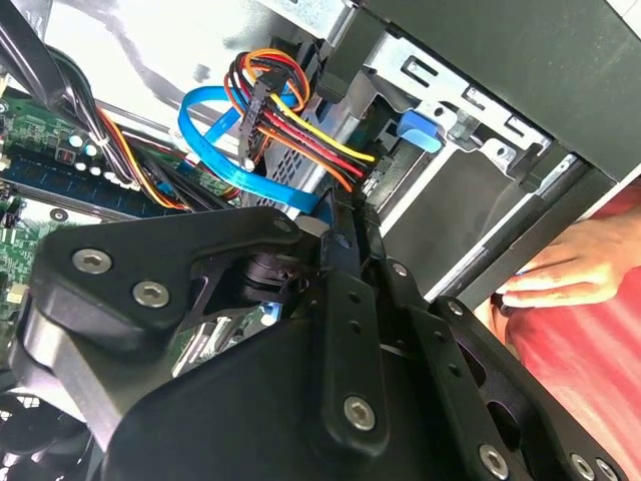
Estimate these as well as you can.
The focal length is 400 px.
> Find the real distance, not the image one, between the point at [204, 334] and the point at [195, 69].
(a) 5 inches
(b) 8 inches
b
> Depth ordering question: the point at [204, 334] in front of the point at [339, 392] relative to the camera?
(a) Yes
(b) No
b
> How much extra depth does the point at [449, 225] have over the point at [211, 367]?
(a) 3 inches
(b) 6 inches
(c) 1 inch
b
